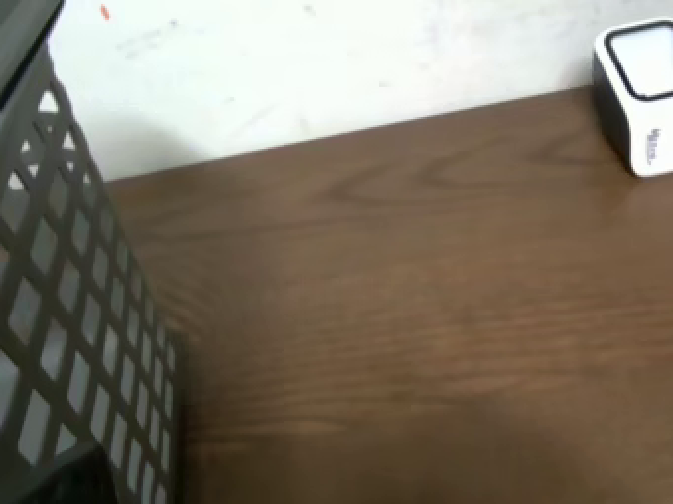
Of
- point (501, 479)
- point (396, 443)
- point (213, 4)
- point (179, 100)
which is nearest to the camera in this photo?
point (501, 479)

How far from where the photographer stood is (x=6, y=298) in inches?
9.48

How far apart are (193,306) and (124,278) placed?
6.79 inches

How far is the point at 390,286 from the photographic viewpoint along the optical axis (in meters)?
0.509

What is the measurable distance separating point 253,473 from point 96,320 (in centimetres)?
15.9

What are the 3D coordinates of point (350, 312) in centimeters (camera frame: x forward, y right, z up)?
(49.8, 1.2, -4.6)

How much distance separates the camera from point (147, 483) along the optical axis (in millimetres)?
345

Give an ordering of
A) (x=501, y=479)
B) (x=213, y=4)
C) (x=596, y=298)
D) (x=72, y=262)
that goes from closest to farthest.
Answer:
(x=72, y=262) < (x=501, y=479) < (x=596, y=298) < (x=213, y=4)

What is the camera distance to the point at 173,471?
399 millimetres

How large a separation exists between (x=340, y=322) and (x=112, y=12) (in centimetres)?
35.2

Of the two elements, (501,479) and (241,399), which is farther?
(241,399)

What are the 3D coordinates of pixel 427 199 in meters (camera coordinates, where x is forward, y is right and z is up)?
(0.573, 0.083, 0.047)

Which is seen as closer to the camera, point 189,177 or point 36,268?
point 36,268

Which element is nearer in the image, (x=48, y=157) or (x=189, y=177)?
(x=48, y=157)

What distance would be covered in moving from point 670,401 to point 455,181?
0.275 m

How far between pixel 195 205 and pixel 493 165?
0.944ft

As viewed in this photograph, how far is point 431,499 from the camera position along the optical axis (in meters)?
0.377

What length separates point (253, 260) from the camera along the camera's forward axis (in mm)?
567

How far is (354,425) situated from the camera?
426mm

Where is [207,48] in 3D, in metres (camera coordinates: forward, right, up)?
(0.624, -0.119, 0.191)

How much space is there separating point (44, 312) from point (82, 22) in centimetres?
42.5

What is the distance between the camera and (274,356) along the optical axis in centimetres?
48.4

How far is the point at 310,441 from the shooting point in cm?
42.5
